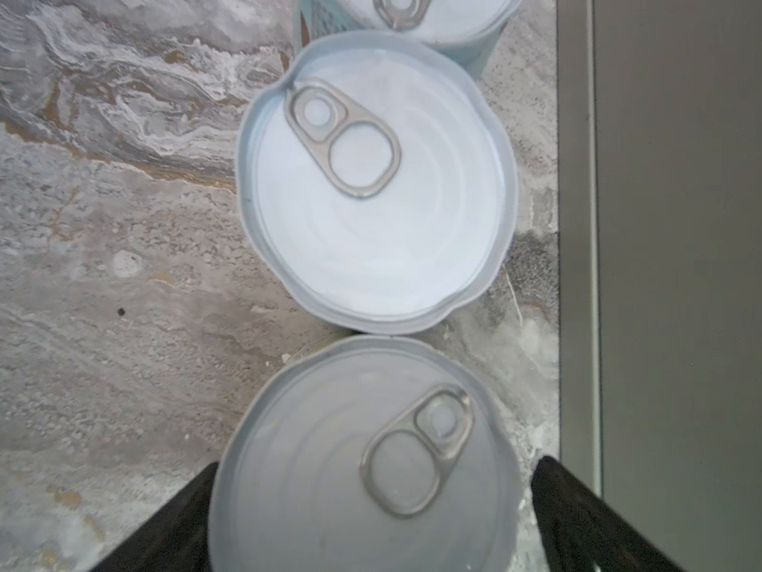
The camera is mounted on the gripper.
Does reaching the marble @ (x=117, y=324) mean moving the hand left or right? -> Going by the photo, left.
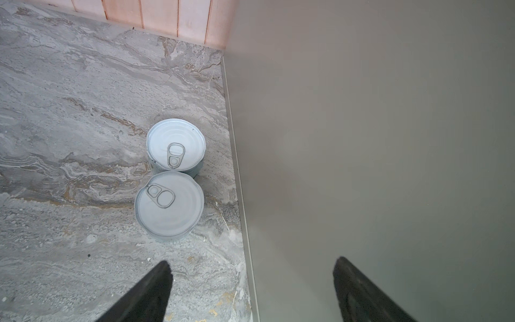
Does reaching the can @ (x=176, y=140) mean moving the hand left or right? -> Going by the photo, left.
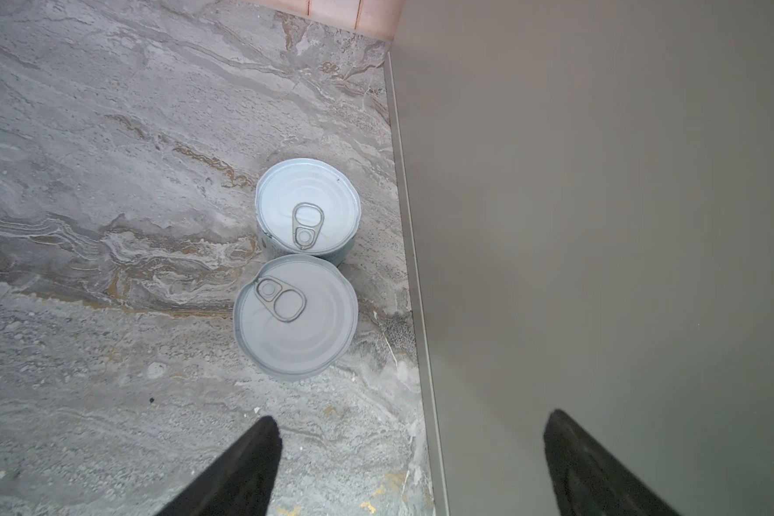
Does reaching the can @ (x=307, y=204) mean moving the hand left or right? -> Going by the photo, left.
